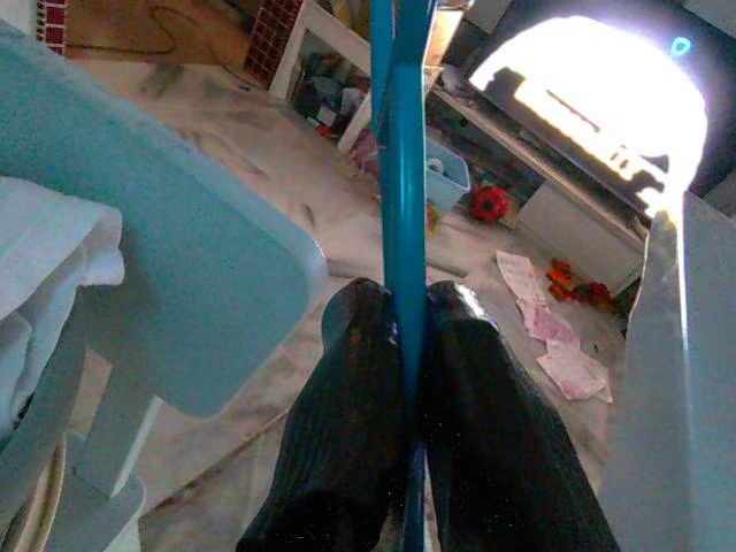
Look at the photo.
I need to know which of the spot at (282, 460) and the spot at (217, 452) is farther from the camera. Tell me briefly. The spot at (217, 452), it's more distant.
How much farther than the spot at (657, 416) is the spot at (227, 393) from the camera? [m] Tell me briefly. About 0.160 m further away.
Estimate how far the spot at (282, 460) lies from the spot at (657, 416) in the physical scene. [m] Tell me briefly. Estimated: 0.186 m.
what's the real distance the spot at (498, 358) to the spot at (383, 300)
[m] Tell me briefly. I get 0.023 m.
